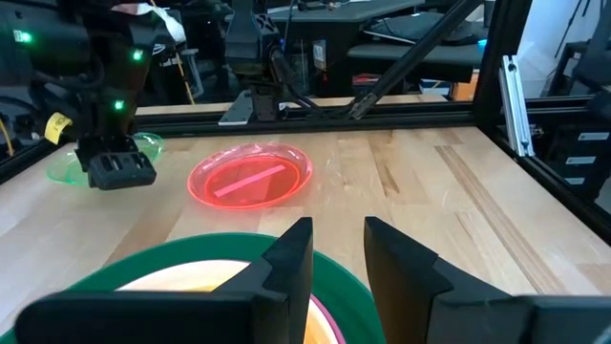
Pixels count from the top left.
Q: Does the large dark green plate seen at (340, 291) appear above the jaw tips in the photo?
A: No.
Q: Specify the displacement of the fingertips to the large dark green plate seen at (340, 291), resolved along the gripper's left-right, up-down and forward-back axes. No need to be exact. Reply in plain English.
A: Move 1 cm right, 10 cm down and 8 cm forward.
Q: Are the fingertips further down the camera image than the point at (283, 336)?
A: No.
